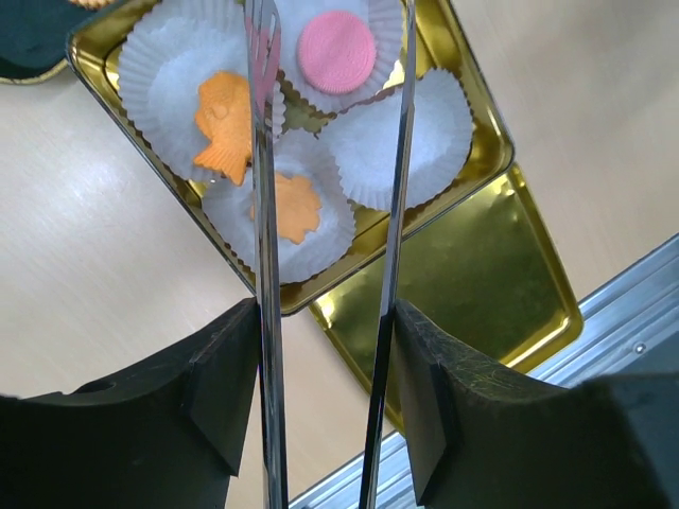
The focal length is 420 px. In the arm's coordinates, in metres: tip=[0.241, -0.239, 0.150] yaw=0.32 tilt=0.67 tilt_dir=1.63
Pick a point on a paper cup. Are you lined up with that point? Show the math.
Paper cup: pixel (300, 154)
Going straight down, the gripper lands at: (296, 241)
Error right in the picture: about 0.004 m
Error up in the picture: about 0.053 m
Picture right, in the arm's axes = (cos(yaw), sin(yaw)) = (cos(0.32), sin(0.32)) = (0.949, 0.315)
Picture up, in the arm's axes = (-sin(yaw), cos(yaw)) = (-0.315, 0.949)
Move = error right * picture right + error up * picture up = 0.004 * (0.949, 0.315) + 0.053 * (-0.315, 0.949) = (-0.013, 0.052) m
Goal = tip + move = (0.241, -0.239) + (-0.013, 0.052) = (0.228, -0.187) m
Distance to move = sqrt((-0.013)^2 + 0.052^2) = 0.054 m
Lined up (within 0.02 m)? 0.054 >= 0.02, so no
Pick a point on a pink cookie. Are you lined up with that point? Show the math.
Pink cookie: pixel (335, 45)
Going straight down, the gripper lands at: (296, 241)
Error right in the picture: about 0.026 m
Error up in the picture: about 0.113 m
Picture right, in the arm's axes = (cos(yaw), sin(yaw)) = (cos(0.32), sin(0.32)) = (0.949, 0.315)
Picture up, in the arm's axes = (-sin(yaw), cos(yaw)) = (-0.315, 0.949)
Move = error right * picture right + error up * picture up = 0.026 * (0.949, 0.315) + 0.113 * (-0.315, 0.949) = (-0.011, 0.115) m
Goal = tip + move = (0.241, -0.239) + (-0.011, 0.115) = (0.230, -0.124) m
Distance to move = sqrt((-0.011)^2 + 0.115^2) = 0.116 m
Lined up (within 0.02 m)? 0.116 >= 0.02, so no
